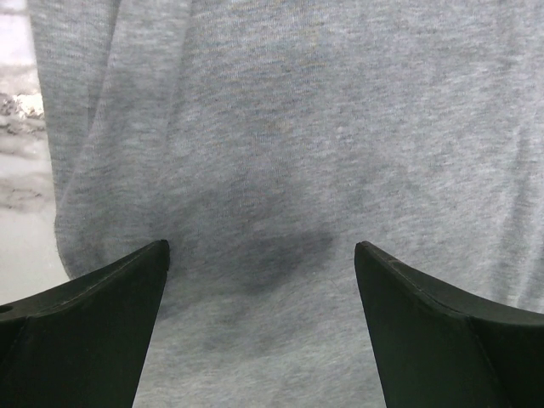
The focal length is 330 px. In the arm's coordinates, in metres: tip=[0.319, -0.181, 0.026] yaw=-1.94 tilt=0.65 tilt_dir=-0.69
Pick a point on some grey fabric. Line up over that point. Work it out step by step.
Grey fabric: pixel (261, 135)
Spot straight below the gripper: (256, 242)
Error right in the picture ≈ 0.003 m
Error up in the picture ≈ 0.050 m
Picture right, in the arm's axes = (cos(yaw), sin(yaw)) = (cos(-1.94), sin(-1.94)) = (-0.361, -0.933)
Picture up, in the arm's axes = (-sin(yaw), cos(yaw)) = (0.933, -0.361)
Move = error right × picture right + error up × picture up = 0.003 × (-0.361, -0.933) + 0.050 × (0.933, -0.361) = (0.046, -0.021) m
New position = tip + move = (0.319, -0.181) + (0.046, -0.021) = (0.365, -0.202) m
Length of the move = √(0.046² + (-0.021)²) = 0.051 m
Lined up before the move (within 0.02 m)? 0.051 ≥ 0.02, so no
